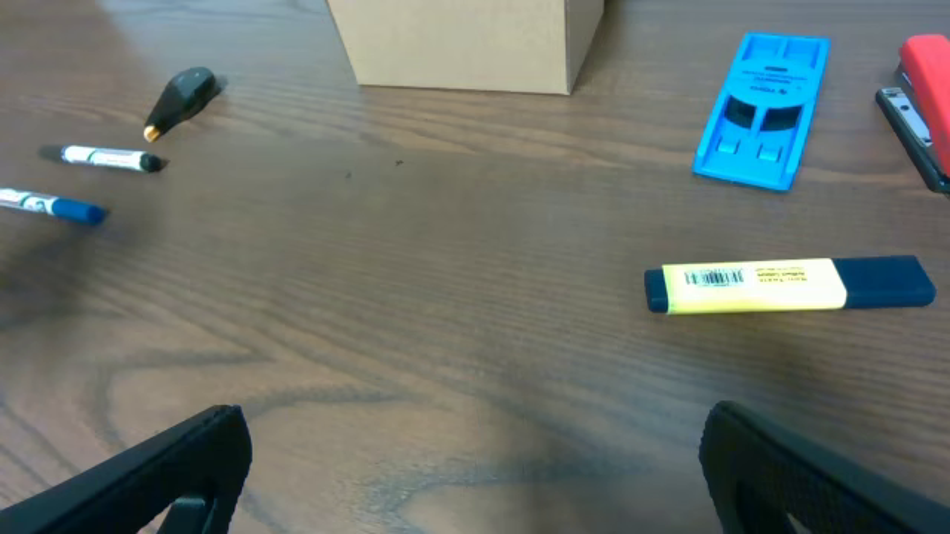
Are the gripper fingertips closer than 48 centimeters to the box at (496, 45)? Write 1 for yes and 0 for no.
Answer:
1
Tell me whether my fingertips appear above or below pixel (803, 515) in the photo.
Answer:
above
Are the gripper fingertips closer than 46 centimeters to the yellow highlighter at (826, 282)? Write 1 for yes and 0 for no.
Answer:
1
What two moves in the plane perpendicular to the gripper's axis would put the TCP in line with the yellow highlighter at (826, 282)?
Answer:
15.9 centimeters right and 2.5 centimeters down
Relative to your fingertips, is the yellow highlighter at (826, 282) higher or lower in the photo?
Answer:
higher
